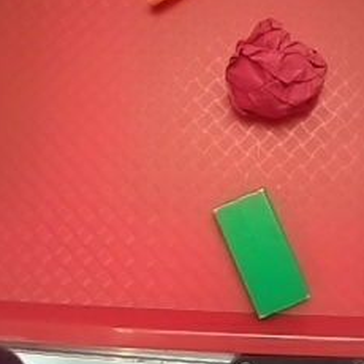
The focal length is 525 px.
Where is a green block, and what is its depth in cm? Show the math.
Pixel: (262, 253)
Edge pixels: (237, 198), (286, 309)
Apparent size = sqrt((286 - 237)^2 + (309 - 198)^2) = 121 px
Actual size: about 6.6 cm
Distance from the camera = focal length * actual size / apparent size = 525 * 6.6 / 121 = 28.6 cm
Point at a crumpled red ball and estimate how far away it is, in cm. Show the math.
Pixel: (276, 70)
Edge pixels: (245, 116), (298, 42)
Apparent size = sqrt((298 - 245)^2 + (116 - 42)^2) = 91 px
Actual size: about 5.1 cm
Distance from the camera = focal length * actual size / apparent size = 525 * 5.1 / 91 = 29.4 cm
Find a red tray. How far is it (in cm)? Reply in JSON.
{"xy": [59, 200], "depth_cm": 30.6}
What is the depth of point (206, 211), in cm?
30.3
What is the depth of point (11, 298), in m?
0.301
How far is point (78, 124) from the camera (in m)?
0.310
